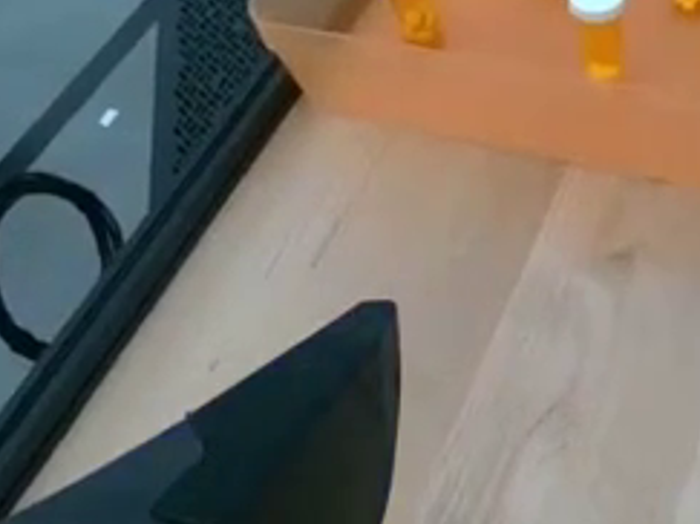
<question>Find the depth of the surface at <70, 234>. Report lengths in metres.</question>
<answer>1.600</answer>
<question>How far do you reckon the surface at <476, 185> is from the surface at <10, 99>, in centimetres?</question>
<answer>170.2</answer>
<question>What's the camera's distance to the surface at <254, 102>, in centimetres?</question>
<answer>49.3</answer>
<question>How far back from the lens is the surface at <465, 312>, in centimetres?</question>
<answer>40.5</answer>
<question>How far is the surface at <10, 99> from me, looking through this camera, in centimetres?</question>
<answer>196.0</answer>
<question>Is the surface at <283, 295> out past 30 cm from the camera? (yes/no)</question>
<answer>yes</answer>
